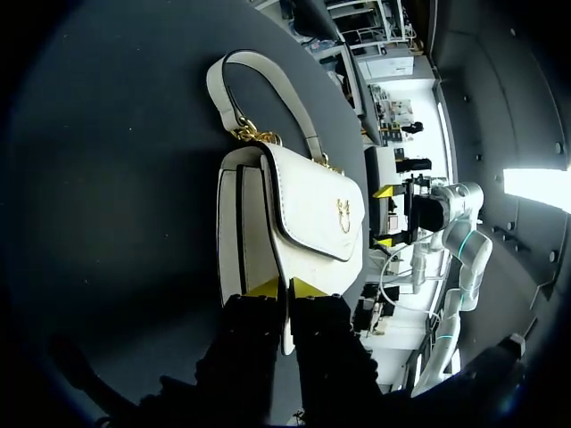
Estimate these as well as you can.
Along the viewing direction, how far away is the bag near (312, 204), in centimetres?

13.4 centimetres

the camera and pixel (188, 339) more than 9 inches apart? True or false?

False

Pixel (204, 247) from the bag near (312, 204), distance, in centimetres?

8.1 centimetres

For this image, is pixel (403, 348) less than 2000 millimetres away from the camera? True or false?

False

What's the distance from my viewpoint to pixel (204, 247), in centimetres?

11.6 centimetres

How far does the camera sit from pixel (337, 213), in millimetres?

168 millimetres

